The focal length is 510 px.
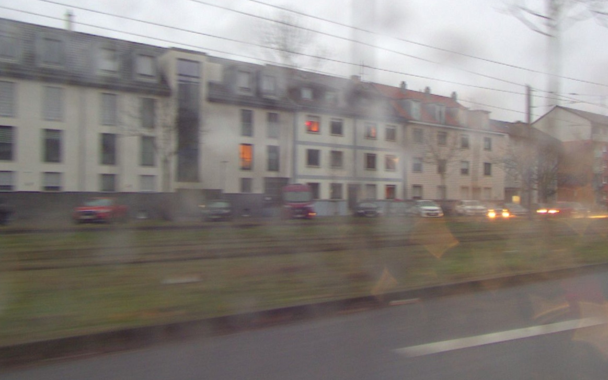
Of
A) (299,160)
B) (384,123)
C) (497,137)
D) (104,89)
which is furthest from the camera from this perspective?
(497,137)

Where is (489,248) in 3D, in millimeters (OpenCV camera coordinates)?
(4284, 1301, 12057)

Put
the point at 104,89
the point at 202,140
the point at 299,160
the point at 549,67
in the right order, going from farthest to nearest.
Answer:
the point at 299,160, the point at 202,140, the point at 104,89, the point at 549,67

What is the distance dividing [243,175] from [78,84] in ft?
48.6

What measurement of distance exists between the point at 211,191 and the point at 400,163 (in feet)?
72.1

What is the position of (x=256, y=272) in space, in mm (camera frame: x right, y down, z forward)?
(-709, 1172, 7633)

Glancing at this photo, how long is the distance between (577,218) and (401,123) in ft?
88.1

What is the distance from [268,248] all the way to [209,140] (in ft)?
104

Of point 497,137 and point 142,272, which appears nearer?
point 142,272

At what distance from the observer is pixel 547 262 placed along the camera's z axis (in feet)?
32.7

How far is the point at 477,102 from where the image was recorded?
93.7 feet

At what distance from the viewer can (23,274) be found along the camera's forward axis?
7.07 meters

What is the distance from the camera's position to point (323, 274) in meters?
7.46

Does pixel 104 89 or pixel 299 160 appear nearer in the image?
pixel 104 89

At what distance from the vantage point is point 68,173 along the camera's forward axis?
116 feet

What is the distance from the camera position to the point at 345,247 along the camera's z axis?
12039 millimetres

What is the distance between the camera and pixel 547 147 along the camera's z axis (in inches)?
472

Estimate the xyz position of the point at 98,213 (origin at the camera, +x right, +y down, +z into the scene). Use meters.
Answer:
(-10.46, 1.15, 25.90)

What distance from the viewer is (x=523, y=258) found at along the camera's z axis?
32.2 feet

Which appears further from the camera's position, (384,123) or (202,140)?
(384,123)

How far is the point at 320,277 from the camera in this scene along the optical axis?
736 centimetres

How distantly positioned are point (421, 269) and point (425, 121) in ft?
170

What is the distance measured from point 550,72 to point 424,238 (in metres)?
5.35
